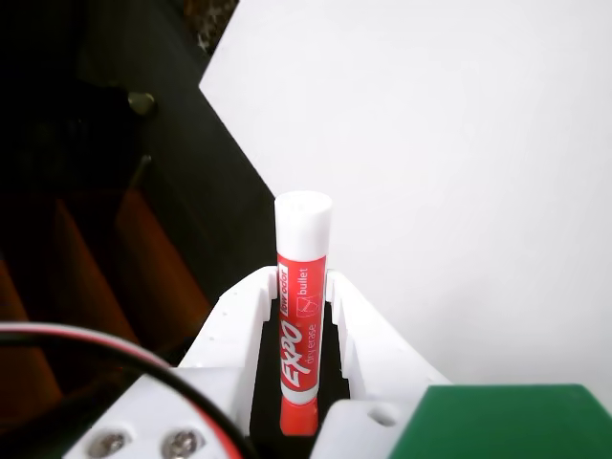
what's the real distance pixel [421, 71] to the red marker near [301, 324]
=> 25.1 centimeters
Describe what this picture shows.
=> A gripper with white fingers holds a red and white Expo dry erase marker in front of a plain white surface, with a dark area and brownish panels to the left.
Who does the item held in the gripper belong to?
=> The photo can't show who owns it.
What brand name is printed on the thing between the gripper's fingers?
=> EXPO, in white letters
